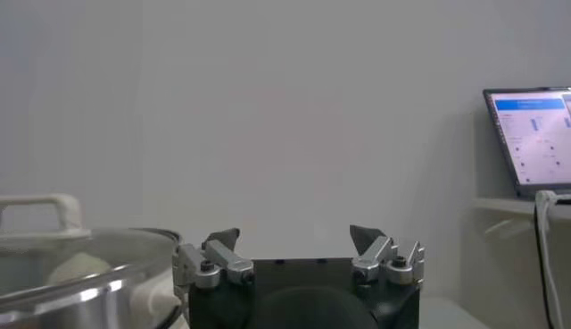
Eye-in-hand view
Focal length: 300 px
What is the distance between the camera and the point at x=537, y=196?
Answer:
Around 47.7 centimeters.
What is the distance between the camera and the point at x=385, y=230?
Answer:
Around 67.7 centimeters.
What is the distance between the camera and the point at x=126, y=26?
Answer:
Around 67.4 centimeters.
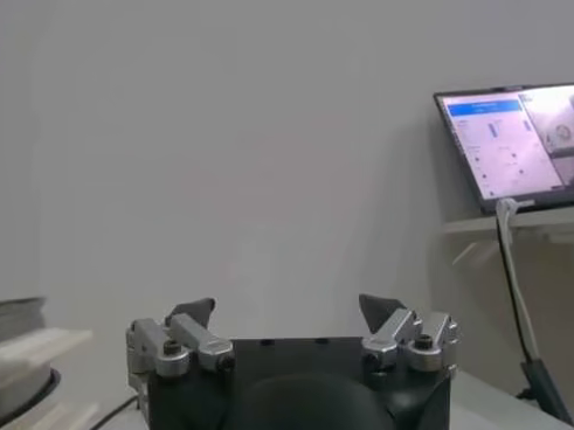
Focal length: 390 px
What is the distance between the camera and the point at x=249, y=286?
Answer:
Around 67.8 centimeters.
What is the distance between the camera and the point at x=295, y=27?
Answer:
Around 73.2 centimeters.
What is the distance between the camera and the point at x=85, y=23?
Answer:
Around 66.6 centimeters.
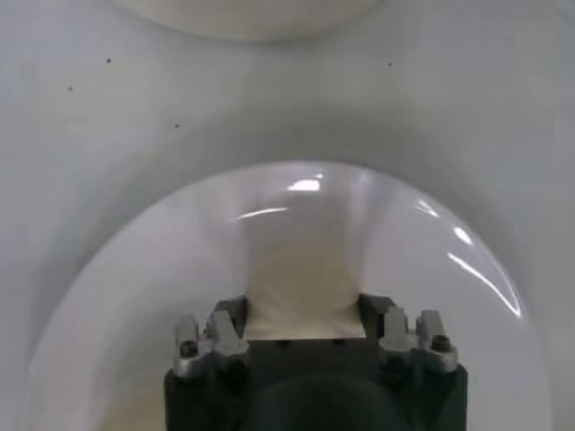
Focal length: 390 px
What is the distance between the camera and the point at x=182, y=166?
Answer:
Around 25.3 centimeters.
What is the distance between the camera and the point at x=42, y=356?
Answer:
Around 21.4 centimeters.
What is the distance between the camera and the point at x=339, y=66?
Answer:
Around 27.1 centimeters.
